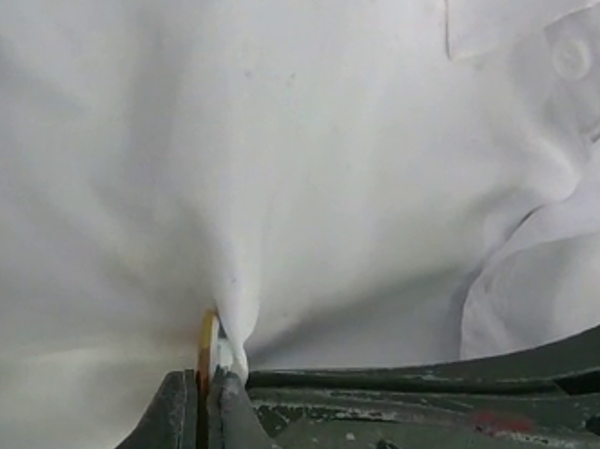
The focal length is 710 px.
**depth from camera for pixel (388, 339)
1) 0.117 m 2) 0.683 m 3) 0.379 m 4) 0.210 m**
4)

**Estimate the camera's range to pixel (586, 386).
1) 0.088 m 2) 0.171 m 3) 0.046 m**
2)

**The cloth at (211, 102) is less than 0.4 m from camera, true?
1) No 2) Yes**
2)

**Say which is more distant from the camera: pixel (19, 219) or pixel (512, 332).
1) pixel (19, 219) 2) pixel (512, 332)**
2)

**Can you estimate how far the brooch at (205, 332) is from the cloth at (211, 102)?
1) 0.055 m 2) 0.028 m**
1)

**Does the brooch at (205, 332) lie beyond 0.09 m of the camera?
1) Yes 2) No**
1)

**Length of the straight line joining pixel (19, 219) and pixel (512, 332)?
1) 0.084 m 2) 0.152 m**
2)

